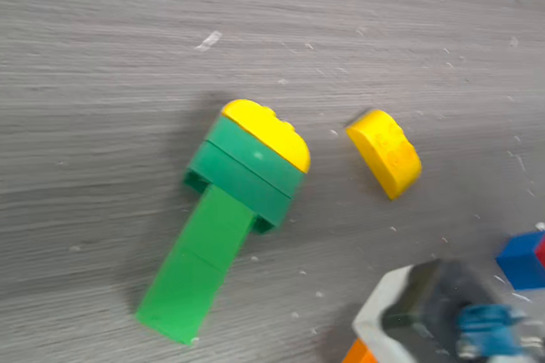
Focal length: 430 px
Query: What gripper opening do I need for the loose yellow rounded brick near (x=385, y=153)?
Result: My estimate is 37 millimeters.
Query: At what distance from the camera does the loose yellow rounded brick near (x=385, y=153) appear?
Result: Somewhere near 319 millimeters.
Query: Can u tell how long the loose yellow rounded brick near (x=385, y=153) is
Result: It comes to about 61 millimeters.
